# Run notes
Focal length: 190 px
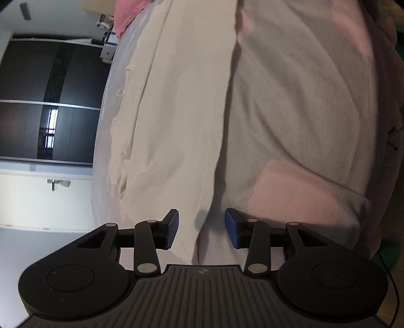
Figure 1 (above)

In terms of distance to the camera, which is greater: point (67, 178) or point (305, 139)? Point (67, 178)
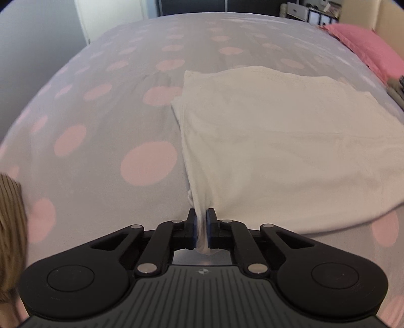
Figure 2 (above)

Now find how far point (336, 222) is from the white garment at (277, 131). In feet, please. 0.5 feet
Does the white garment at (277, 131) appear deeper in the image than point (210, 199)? Yes
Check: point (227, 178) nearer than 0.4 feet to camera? No
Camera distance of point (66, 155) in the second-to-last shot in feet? 6.8 feet
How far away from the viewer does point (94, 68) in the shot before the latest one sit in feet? 6.6 feet
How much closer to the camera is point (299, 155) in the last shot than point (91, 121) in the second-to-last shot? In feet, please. 6.4 feet
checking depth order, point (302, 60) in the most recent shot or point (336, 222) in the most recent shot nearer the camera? Point (336, 222) in the most recent shot
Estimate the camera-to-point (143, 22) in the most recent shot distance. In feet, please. 3.0 feet
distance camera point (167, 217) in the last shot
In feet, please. 0.7 feet
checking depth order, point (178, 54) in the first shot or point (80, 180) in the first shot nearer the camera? Point (178, 54) in the first shot
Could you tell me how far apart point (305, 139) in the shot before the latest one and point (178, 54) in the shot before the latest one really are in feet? 0.6 feet
